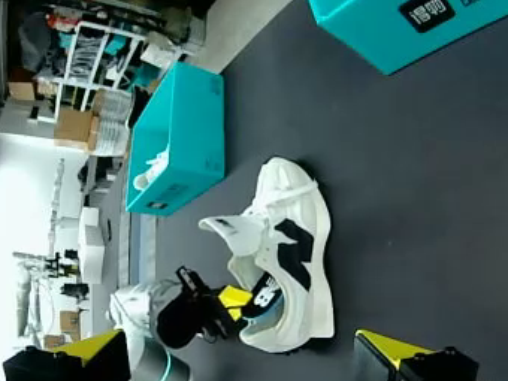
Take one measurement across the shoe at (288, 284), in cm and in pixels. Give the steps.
Physical size ≈ 21.3 cm
Endpoints: (255, 196), (309, 339)
Size in the image = √((309 - 255)² + (339 - 196)²) = 153 px
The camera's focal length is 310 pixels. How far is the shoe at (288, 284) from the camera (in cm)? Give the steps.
Distance from the camera = focal length × physical size / size in the image = 310 × 21.3 / 153 = 43.2 cm
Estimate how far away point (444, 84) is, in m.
0.293
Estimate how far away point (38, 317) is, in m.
2.120
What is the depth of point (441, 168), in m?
0.300
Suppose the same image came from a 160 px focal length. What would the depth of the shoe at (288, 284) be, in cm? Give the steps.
Distance from the camera = focal length × physical size / size in the image = 160 × 21.3 / 153 = 22.3 cm
